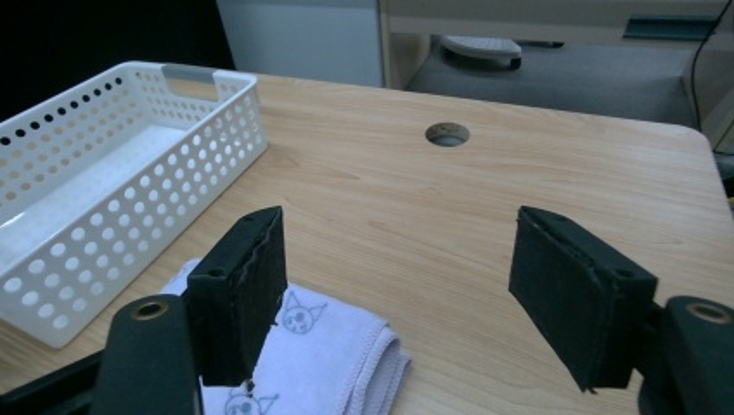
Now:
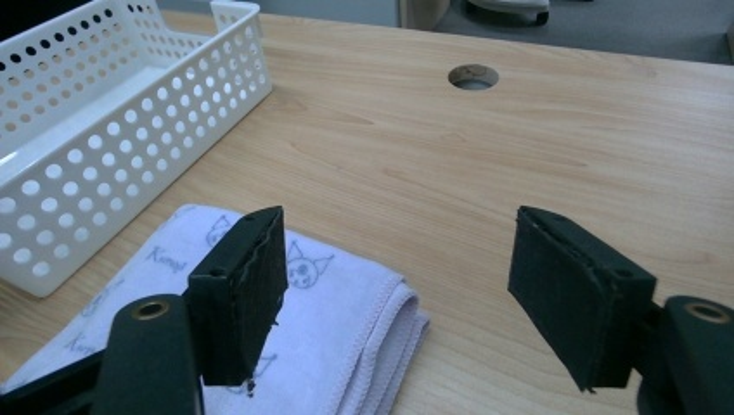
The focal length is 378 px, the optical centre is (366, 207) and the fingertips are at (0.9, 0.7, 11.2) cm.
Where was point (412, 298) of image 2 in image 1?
[395, 340]
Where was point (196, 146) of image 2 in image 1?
[199, 202]
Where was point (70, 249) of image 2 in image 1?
[86, 303]
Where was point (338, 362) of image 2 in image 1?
[332, 399]
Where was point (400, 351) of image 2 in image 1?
[386, 388]
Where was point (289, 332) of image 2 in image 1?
[289, 374]
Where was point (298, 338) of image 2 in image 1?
[297, 378]
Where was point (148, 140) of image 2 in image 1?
[158, 201]
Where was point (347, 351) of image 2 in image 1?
[340, 389]
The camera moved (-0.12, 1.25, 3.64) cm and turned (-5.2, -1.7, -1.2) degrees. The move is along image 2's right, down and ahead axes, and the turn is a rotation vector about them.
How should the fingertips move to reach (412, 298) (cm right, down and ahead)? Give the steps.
Same point in image 1: (395, 340)
Lens distortion: small
Without the rotation = (395, 340) rotated by (5.2, 1.7, 1.2) degrees = (403, 303)
Disparity in x = 403 - 412 = -9 px, too small to triangulate
Depth ≈ 18.8 cm
Right of the camera = (x - centre x) * depth / focal length = (412 - 366) * 18.8 / 378 = 2.3 cm
Down from the camera = (y - centre y) * depth / focal length = (298 - 207) * 18.8 / 378 = 4.5 cm
From the fingertips = (right, down, depth) - fingertips = (2.3, 4.5, 18.8) - (0.9, 0.7, 11.2) = (1.4, 3.8, 7.6) cm
Between the fingers? no
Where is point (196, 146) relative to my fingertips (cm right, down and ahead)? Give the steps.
Same point in image 1: (199, 202)
Lens distortion: small, but there's too little parallax to triangulate reliably
Depth ≈ 31.9 cm
Right of the camera = (x - centre x) * depth / focal length = (196 - 366) * 31.9 / 378 = -14.3 cm
Down from the camera = (y - centre y) * depth / focal length = (146 - 207) * 31.9 / 378 = -5.1 cm
From the fingertips = (right, down, depth) - fingertips = (-14.3, -5.1, 31.9) - (0.9, 0.7, 11.2) = (-15.2, -5.8, 20.7) cm
Between the fingers? no
